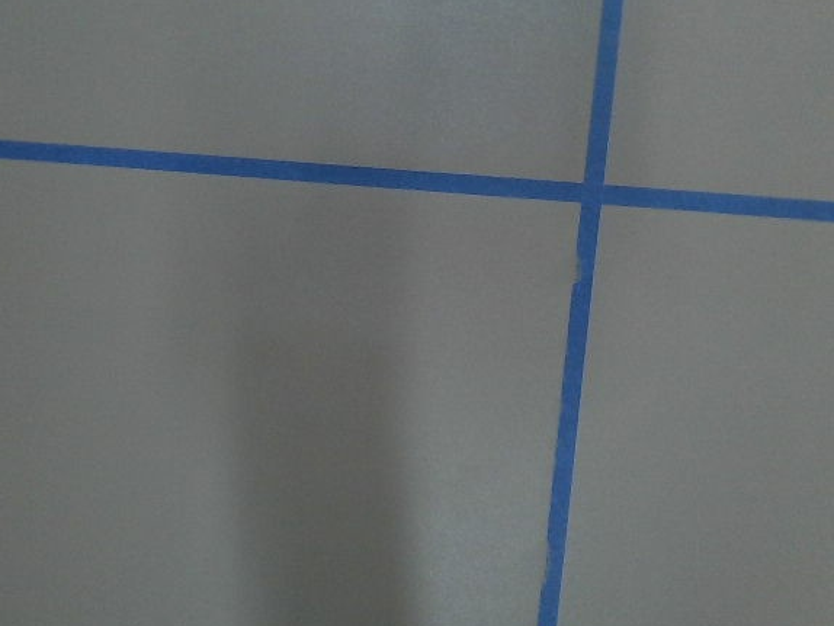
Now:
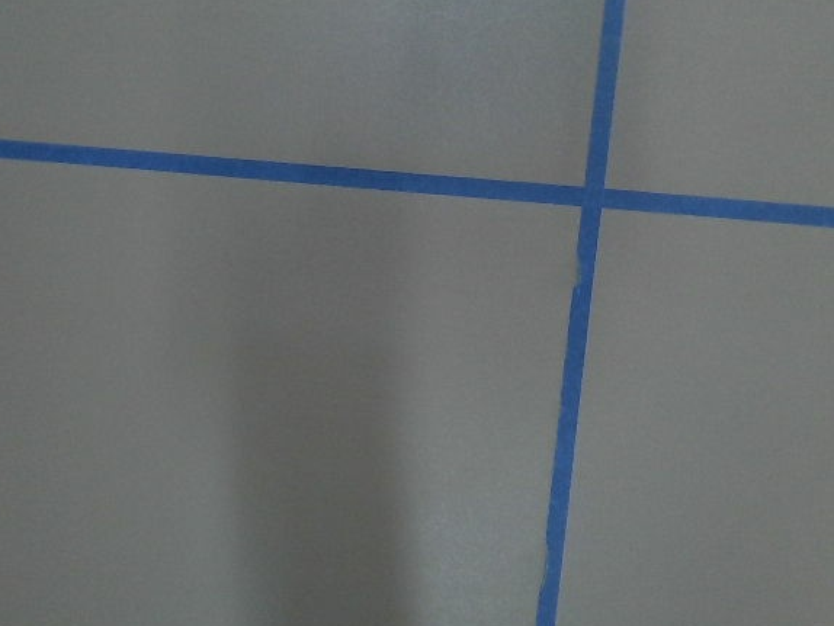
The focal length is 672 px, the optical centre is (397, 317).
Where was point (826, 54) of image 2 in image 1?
[827, 47]
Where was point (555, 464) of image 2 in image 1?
[556, 462]
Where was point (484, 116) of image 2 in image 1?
[483, 113]
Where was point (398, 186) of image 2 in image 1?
[397, 184]
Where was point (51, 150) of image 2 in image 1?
[49, 150]
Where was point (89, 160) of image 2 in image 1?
[86, 160]
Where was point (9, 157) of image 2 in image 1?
[6, 157]
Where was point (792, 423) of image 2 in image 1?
[795, 420]
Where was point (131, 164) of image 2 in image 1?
[129, 164]
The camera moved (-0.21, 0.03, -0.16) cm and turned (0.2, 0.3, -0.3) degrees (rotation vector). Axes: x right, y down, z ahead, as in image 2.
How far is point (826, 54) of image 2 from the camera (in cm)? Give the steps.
Match in image 1: (827, 47)
Lens distortion: small
Corrected for the turn = (827, 47) rotated by (-0.2, -0.3, 0.3) degrees = (823, 53)
Disparity in x = 823 - 826 = -3 px, too small to triangulate
Depth ≈ 33.0 cm
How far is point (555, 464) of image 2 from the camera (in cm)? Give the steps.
Match in image 1: (556, 462)
Lens distortion: small
Corrected for the turn = (556, 462) rotated by (-0.2, -0.3, 0.3) degrees = (552, 465)
Disparity in x = 552 - 555 = -3 px, too small to triangulate
Depth ≈ 34.9 cm
